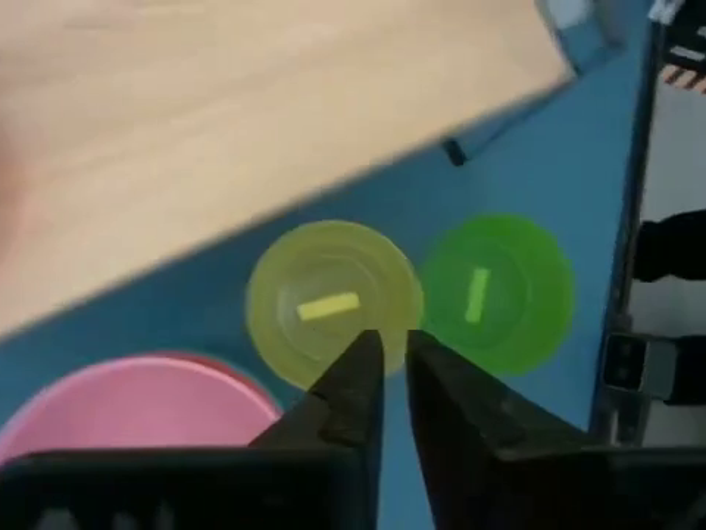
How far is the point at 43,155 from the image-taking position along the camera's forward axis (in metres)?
0.217

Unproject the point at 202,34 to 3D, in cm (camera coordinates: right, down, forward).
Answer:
(-7.3, -11.1, 22.9)

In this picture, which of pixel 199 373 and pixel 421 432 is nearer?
pixel 421 432

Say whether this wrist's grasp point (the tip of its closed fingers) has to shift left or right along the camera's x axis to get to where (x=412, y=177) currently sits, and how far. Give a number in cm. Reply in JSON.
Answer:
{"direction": "right", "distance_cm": 4.1}

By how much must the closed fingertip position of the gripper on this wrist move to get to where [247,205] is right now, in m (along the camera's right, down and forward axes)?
(-0.060, -0.049, 0.121)

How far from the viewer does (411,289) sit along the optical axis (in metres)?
0.386

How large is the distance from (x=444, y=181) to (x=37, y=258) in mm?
300

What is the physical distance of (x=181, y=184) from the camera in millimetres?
226

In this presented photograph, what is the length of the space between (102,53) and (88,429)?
0.189 meters

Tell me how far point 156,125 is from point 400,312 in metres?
0.231

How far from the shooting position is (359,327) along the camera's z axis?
0.378 metres

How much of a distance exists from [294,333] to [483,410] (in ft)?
1.022

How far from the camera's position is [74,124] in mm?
219

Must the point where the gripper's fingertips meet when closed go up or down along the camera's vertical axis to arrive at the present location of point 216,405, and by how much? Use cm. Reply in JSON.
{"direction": "down", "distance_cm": 5.4}

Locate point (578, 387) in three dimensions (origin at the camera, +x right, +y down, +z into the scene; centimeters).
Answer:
(19.1, 10.4, 40.0)

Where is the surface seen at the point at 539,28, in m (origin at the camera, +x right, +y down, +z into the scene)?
(0.103, -0.131, 0.263)

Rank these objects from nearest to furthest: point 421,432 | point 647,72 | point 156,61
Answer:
point 421,432
point 156,61
point 647,72

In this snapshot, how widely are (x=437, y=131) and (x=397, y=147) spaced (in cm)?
2.4

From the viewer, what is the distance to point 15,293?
0.211 meters

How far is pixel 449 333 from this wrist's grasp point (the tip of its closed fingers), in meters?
0.291

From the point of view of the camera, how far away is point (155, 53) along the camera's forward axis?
22.4 cm

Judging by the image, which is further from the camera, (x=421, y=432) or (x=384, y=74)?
(x=384, y=74)

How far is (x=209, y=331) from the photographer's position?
14.32 inches

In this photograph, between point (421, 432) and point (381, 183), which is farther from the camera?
point (381, 183)

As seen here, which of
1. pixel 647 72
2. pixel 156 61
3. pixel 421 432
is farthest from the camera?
pixel 647 72

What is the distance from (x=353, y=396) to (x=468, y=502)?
22 millimetres

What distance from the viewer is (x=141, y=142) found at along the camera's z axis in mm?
223
